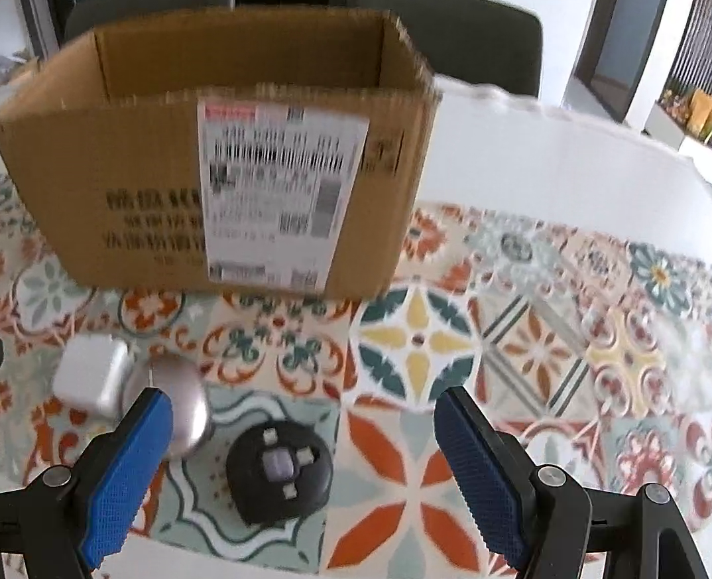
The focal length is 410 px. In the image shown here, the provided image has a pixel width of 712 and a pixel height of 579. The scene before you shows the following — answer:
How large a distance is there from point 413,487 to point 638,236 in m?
0.363

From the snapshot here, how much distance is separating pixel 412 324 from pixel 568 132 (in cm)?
41.9

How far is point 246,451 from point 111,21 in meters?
0.735

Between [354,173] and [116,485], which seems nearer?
[116,485]

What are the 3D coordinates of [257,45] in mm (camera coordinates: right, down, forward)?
(-67, -178, 253)

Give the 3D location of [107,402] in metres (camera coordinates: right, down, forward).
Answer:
(-0.133, 0.063, 0.187)

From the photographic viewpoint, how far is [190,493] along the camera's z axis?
18.8 cm

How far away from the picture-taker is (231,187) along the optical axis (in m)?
0.188

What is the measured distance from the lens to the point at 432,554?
0.601ft

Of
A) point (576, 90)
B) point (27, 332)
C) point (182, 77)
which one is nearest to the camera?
point (27, 332)

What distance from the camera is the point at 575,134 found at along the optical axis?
48.9 cm

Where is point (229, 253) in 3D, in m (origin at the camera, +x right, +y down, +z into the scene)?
(-0.073, -0.021, 0.229)

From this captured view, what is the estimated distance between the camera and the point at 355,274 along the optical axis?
25.0 cm

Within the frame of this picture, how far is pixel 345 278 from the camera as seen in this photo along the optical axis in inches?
9.94

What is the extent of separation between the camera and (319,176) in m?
0.187

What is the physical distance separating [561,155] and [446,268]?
0.278 metres

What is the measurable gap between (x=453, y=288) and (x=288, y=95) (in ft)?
0.624

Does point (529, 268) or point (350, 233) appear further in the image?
point (529, 268)

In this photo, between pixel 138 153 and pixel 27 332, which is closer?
pixel 138 153

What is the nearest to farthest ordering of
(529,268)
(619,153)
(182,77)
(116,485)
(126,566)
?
(116,485) < (126,566) < (182,77) < (529,268) < (619,153)

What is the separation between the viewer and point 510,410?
24.0 centimetres

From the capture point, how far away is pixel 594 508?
7.0 cm

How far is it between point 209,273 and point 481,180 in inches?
10.85
